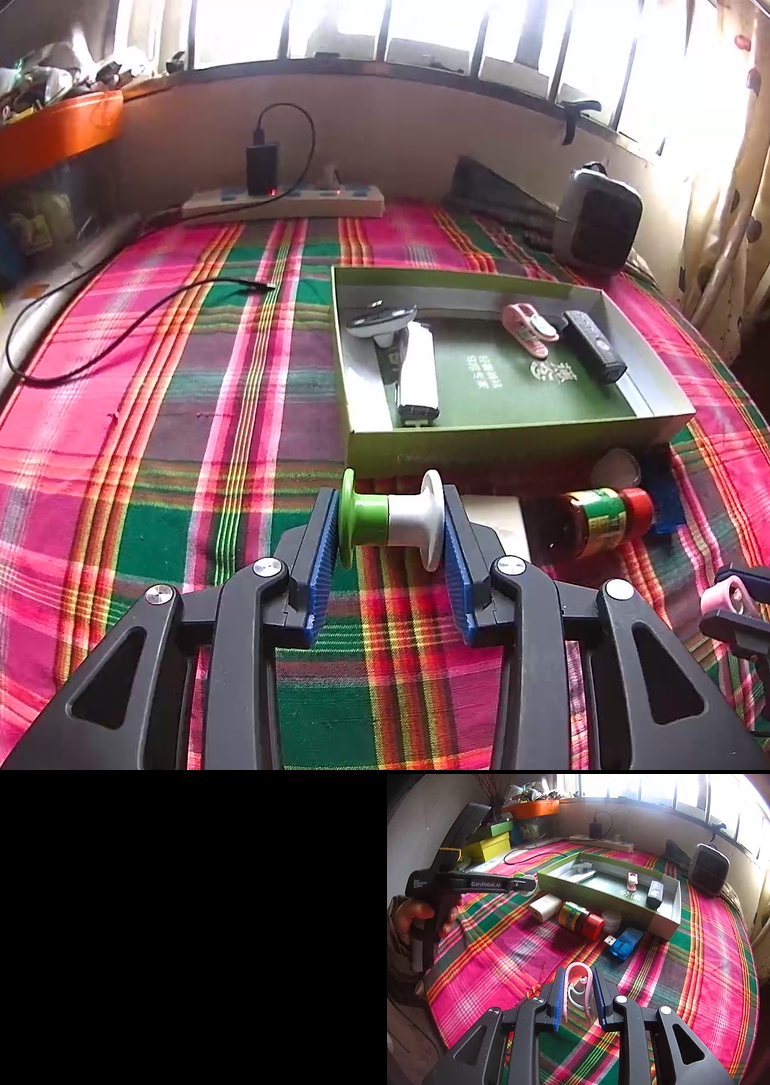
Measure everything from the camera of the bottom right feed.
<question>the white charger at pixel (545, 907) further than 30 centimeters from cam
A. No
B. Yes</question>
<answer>A.</answer>
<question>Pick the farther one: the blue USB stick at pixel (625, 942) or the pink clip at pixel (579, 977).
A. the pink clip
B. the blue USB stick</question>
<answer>B.</answer>
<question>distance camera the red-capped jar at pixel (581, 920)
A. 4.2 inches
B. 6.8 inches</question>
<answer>B.</answer>
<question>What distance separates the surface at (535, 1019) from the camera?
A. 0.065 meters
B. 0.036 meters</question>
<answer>A.</answer>
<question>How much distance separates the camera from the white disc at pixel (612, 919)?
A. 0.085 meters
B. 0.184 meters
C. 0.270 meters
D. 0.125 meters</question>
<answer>B.</answer>
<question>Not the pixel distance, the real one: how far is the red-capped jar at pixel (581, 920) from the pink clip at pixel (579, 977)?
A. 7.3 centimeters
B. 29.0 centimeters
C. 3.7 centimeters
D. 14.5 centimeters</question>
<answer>A.</answer>
